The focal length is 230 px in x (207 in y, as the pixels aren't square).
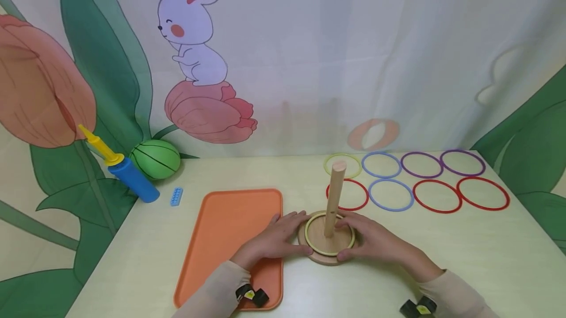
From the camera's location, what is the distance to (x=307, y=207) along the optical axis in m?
0.599

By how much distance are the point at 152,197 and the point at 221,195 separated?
20.0cm

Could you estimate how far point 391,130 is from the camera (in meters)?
0.634

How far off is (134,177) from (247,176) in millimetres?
296

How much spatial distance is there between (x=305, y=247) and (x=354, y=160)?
0.333 meters

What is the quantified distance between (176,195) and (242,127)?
28.3 cm

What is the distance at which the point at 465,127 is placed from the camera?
2.074 ft

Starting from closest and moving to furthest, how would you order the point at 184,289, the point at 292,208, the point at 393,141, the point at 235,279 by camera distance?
1. the point at 235,279
2. the point at 184,289
3. the point at 292,208
4. the point at 393,141

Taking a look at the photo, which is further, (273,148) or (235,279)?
(273,148)

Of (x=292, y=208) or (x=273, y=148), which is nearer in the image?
(x=292, y=208)

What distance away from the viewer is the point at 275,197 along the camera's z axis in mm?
617

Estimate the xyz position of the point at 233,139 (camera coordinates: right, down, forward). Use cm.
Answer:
(-14.7, -6.7, 67.5)

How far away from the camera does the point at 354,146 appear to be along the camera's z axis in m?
0.683

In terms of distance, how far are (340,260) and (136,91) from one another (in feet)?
2.066

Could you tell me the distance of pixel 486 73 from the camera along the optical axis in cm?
50.2

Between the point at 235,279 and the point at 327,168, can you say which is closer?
the point at 235,279

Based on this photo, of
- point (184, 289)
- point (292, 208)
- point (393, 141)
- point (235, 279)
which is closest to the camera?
point (235, 279)

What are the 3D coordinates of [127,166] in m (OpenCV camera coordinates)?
(-0.386, 0.020, 0.569)

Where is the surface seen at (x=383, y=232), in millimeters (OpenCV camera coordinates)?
(198, 159, 449)

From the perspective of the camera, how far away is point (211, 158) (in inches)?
29.95

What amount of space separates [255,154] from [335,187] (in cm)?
41.8

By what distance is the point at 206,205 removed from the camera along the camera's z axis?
0.618 metres

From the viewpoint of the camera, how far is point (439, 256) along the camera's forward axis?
47.4 centimetres
